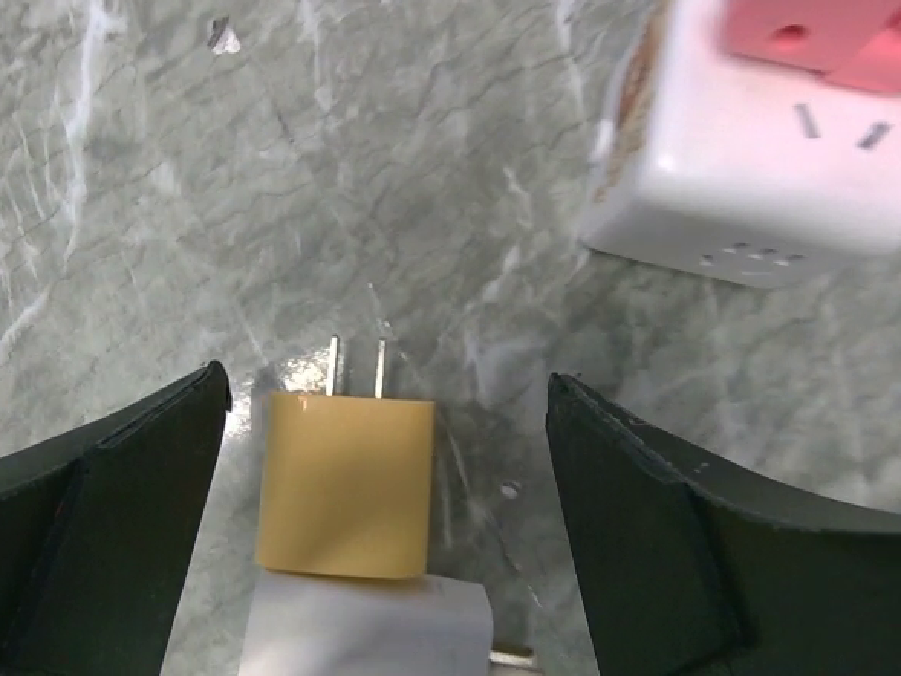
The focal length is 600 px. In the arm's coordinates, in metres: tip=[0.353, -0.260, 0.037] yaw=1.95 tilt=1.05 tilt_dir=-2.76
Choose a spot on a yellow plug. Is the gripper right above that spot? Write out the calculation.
Yellow plug: pixel (348, 458)
Spot straight below the gripper: (388, 387)
Error right in the image ≈ -0.008 m
Error up in the image ≈ -0.017 m
Image right, in the arm's axes = (cos(yaw), sin(yaw)) = (cos(1.95), sin(1.95)) = (-0.370, 0.929)
Image up, in the arm's axes = (-sin(yaw), cos(yaw)) = (-0.929, -0.370)
Move = error right × image right + error up × image up = -0.008 × (-0.370, 0.929) + (-0.017) × (-0.929, -0.370) = (0.019, -0.001) m
New position = tip + move = (0.353, -0.260) + (0.019, -0.001) = (0.372, -0.261) m
Length of the move = √(0.019² + (-0.001)²) = 0.019 m
Lined up (within 0.02 m)? 0.019 < 0.02, so yes
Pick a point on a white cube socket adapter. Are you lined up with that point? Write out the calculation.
White cube socket adapter: pixel (745, 172)
Spot straight below the gripper: (388, 387)
Error right in the image ≈ 0.074 m
Error up in the image ≈ 0.042 m
Image right, in the arm's axes = (cos(yaw), sin(yaw)) = (cos(1.95), sin(1.95)) = (-0.370, 0.929)
Image up, in the arm's axes = (-sin(yaw), cos(yaw)) = (-0.929, -0.370)
Move = error right × image right + error up × image up = 0.074 × (-0.370, 0.929) + 0.042 × (-0.929, -0.370) = (-0.066, 0.053) m
New position = tip + move = (0.353, -0.260) + (-0.066, 0.053) = (0.287, -0.207) m
Length of the move = √((-0.066)² + 0.053²) = 0.085 m
Lined up (within 0.02 m)? 0.085 ≥ 0.02, so no
